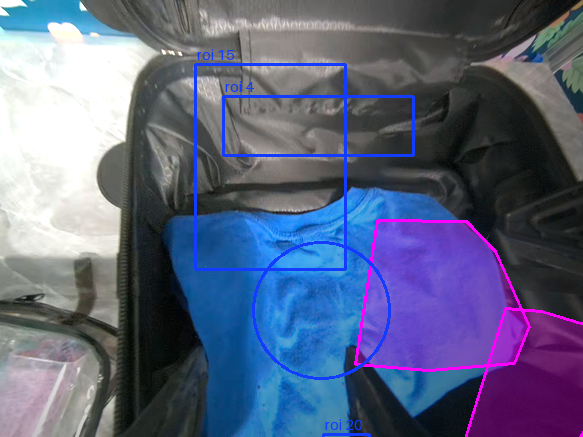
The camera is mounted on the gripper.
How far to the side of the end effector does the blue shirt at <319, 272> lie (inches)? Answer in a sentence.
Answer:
The left-right offset of the blue shirt at <319, 272> with respect to the end effector is 1.4 inches right.
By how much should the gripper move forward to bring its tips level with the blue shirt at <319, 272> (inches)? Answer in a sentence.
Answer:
The remaining forward travel before the fingers are even with the blue shirt at <319, 272> is 4.3 inches.
